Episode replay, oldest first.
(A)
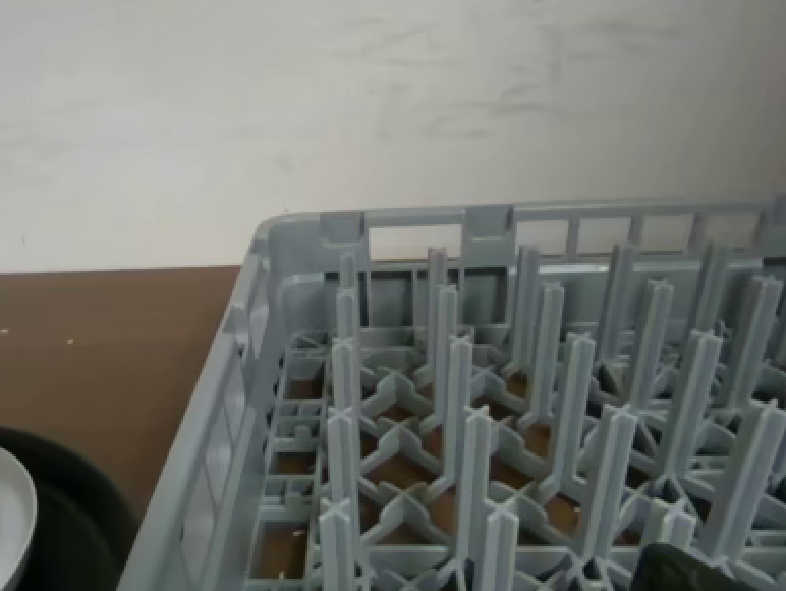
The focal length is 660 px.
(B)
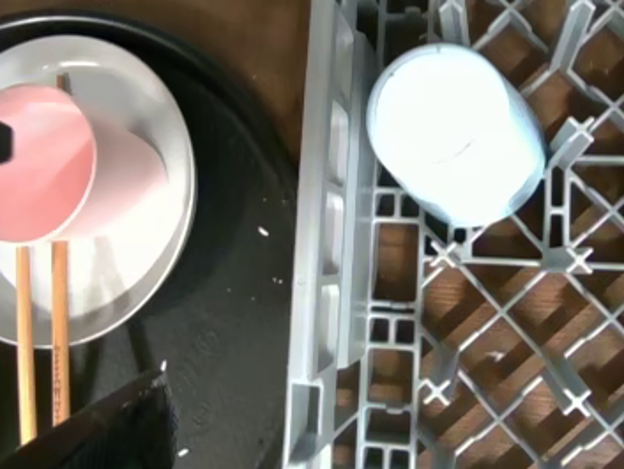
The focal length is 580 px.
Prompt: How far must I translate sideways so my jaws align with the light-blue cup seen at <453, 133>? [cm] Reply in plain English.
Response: 2.3 cm right, roughly.

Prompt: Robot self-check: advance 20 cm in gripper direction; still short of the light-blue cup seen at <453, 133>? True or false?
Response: false

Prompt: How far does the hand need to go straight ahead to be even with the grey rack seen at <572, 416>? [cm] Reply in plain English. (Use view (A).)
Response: It's 19.8 cm.

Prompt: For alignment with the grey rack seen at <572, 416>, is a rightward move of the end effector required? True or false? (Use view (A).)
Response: true

